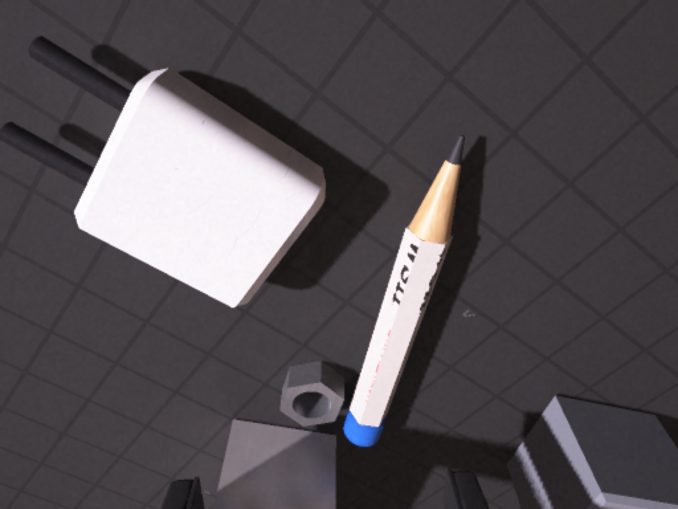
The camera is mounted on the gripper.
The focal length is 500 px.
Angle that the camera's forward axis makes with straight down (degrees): 32
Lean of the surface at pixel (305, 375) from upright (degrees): 0
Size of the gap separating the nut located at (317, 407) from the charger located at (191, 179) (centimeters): 3.3
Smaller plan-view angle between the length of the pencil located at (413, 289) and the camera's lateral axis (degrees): 79
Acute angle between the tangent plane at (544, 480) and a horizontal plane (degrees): 90
